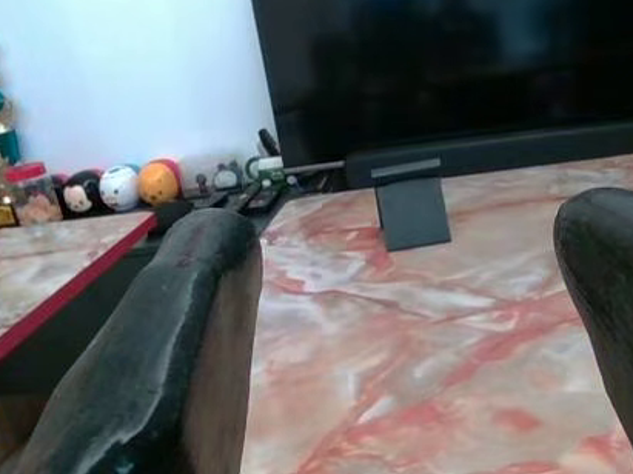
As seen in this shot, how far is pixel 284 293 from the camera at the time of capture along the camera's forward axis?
584mm

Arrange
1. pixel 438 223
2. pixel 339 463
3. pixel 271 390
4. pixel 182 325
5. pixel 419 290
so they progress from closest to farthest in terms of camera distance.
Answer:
1. pixel 182 325
2. pixel 339 463
3. pixel 271 390
4. pixel 419 290
5. pixel 438 223

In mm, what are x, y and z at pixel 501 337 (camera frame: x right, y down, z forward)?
(132, 73, 437)

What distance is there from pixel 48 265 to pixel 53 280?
0.07 m

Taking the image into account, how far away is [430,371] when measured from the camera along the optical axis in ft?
1.36

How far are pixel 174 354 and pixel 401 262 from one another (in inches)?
21.59

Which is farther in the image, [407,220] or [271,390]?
[407,220]

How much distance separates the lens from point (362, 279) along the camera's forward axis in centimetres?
58.0

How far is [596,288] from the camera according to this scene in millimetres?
89

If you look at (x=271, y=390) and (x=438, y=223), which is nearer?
(x=271, y=390)

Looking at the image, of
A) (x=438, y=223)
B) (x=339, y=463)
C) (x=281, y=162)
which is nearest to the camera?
(x=339, y=463)

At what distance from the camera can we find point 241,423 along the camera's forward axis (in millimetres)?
83

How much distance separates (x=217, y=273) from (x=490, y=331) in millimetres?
404

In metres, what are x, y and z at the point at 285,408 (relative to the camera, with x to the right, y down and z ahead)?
(-0.021, 0.114, 0.409)

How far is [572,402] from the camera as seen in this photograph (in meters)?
0.35

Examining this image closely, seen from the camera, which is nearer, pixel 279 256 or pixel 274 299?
pixel 274 299

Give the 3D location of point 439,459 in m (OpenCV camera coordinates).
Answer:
(0.067, 0.122, 0.333)

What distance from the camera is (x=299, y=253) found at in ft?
2.23

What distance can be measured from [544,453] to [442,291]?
0.21 meters

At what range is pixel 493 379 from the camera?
0.39 meters

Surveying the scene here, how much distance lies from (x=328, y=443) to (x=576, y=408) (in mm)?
146

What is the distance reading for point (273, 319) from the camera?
53.6 centimetres

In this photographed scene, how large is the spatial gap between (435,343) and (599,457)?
15.6 cm
